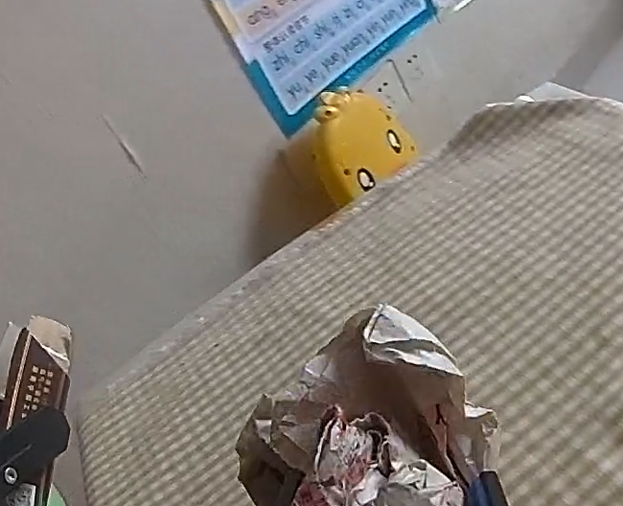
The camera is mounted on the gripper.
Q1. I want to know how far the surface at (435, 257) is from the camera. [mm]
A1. 413 millimeters

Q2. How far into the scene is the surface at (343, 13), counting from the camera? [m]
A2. 0.847 meters

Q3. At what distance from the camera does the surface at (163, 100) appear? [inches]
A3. 27.3 inches

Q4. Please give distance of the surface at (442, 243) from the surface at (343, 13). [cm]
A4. 55.9 centimeters

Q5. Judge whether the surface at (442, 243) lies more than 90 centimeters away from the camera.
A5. No

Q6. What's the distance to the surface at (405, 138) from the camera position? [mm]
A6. 884 millimeters

